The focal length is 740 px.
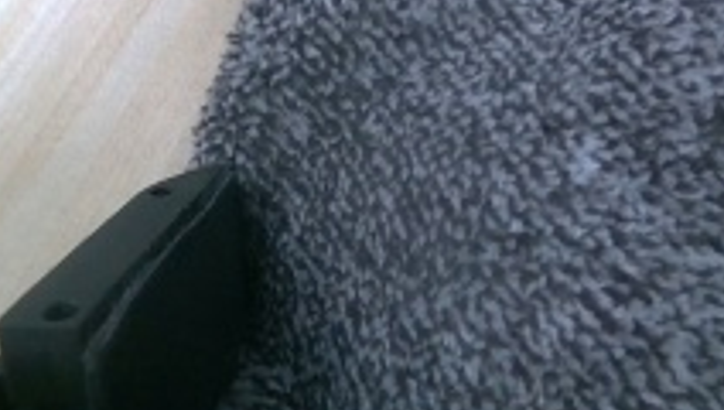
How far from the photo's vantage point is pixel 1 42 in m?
0.14

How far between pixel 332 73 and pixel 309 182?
0.01m

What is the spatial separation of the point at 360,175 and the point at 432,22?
0.02m

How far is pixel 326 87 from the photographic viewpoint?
0.10 meters

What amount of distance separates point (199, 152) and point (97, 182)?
0.095 ft

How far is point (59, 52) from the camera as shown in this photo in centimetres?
14.0

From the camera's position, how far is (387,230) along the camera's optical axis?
0.09m

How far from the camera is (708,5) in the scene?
91 mm

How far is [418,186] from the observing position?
0.09 m

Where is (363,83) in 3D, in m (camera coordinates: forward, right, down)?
(0.100, 0.000, -0.016)

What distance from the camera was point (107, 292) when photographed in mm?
72

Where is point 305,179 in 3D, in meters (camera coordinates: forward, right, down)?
(0.101, -0.007, -0.004)

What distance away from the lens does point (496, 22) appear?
94 mm

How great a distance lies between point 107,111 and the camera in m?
0.14

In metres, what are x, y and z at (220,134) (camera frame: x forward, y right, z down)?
(0.109, -0.020, -0.010)
